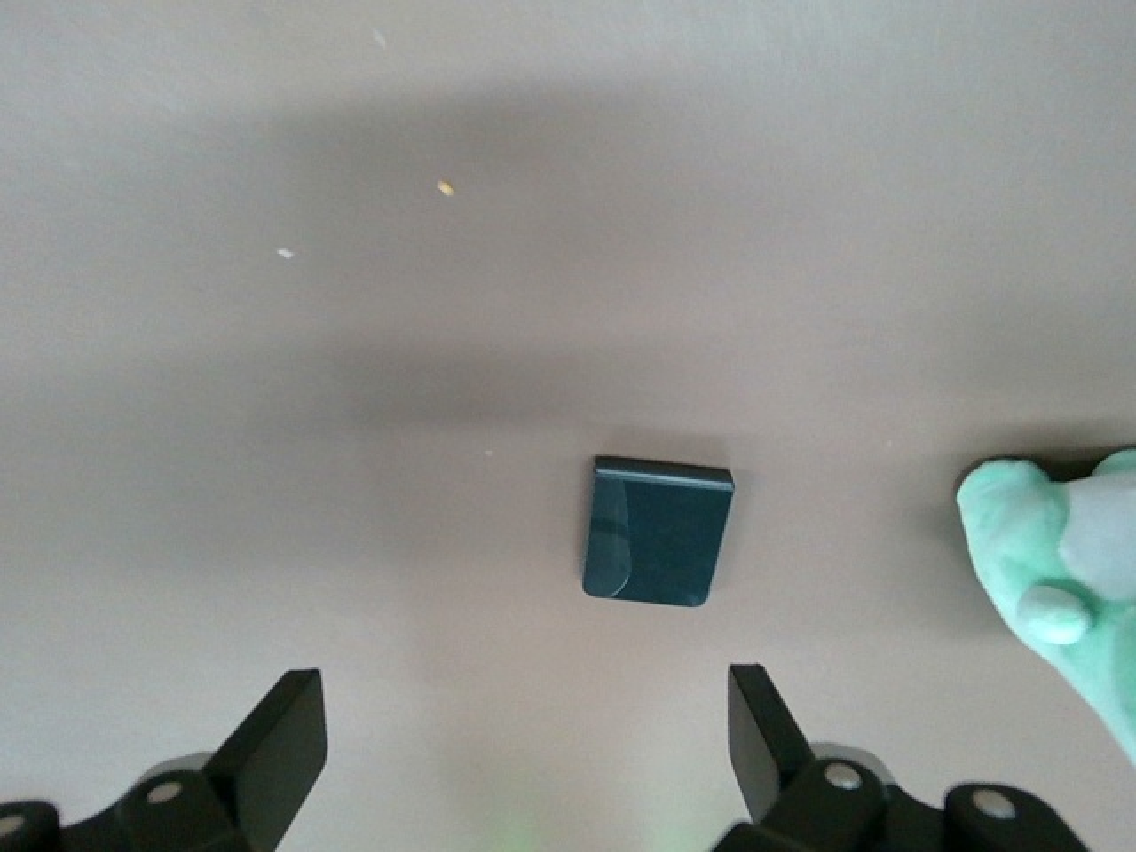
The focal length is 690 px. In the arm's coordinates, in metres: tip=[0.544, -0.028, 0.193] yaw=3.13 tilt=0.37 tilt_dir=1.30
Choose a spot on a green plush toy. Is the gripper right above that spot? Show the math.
Green plush toy: at (1051, 545)
Where the gripper would land: (583, 370)
Gap right in the picture ≈ 0.203 m
Gap up in the picture ≈ -0.050 m
Picture right, in the arm's axes = (cos(yaw), sin(yaw)) = (cos(3.13), sin(3.13)) = (-1.000, 0.012)
Picture up, in the arm's axes = (-sin(yaw), cos(yaw)) = (-0.012, -1.000)
Move = gap right × picture right + gap up × picture up = 0.203 × (-1.000, 0.012) + (-0.050) × (-0.012, -1.000) = (-0.202, 0.052) m
Target = tip + move = (0.544, -0.028) + (-0.202, 0.052) = (0.342, 0.024) m
Length of the move = √((-0.202)² + 0.052²) = 0.209 m
Lined up (within 0.02 m)? 0.209 ≥ 0.02, so no
